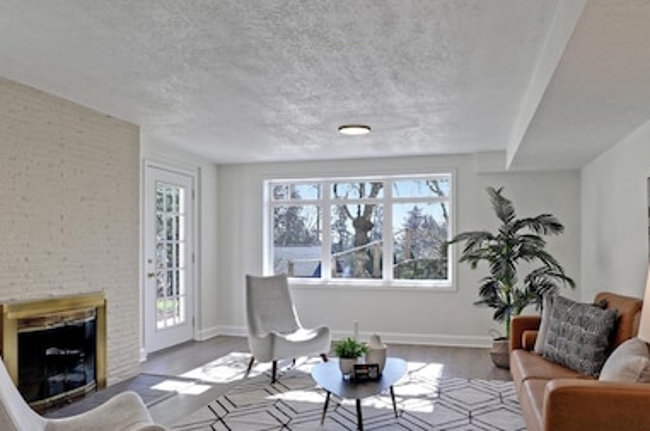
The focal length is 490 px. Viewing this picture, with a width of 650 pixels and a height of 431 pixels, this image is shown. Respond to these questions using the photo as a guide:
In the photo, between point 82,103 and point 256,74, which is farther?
point 82,103

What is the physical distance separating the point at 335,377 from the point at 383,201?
11.5 feet

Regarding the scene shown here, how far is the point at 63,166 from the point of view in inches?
165

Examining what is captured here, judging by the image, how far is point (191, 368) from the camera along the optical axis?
5028mm

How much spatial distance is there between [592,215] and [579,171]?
82 cm

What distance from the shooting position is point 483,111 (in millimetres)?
4225

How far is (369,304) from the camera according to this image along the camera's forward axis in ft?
21.0

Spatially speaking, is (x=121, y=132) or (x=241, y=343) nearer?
(x=121, y=132)

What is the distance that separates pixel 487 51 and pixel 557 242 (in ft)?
12.1

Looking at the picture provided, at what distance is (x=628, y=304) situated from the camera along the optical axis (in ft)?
10.5

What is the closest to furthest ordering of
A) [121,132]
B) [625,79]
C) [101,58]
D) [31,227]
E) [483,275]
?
[625,79] → [101,58] → [31,227] → [121,132] → [483,275]

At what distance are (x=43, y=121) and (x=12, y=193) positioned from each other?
2.12ft

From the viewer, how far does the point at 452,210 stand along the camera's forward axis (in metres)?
6.16

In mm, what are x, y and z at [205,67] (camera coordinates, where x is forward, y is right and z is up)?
(3299, -777, 968)

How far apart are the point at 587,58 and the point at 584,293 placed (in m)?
3.98

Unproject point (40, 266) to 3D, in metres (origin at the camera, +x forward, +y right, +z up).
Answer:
(3.96, -2.26, -0.42)

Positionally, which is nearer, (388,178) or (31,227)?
(31,227)

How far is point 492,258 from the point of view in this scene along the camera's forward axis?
5041mm

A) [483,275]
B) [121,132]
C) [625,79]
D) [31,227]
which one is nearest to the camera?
[625,79]

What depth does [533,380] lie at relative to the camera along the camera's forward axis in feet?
9.53

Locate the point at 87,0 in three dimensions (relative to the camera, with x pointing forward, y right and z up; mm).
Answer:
(2464, -1138, 1031)

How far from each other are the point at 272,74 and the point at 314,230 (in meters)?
3.67

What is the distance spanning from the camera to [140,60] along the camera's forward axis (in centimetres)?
323
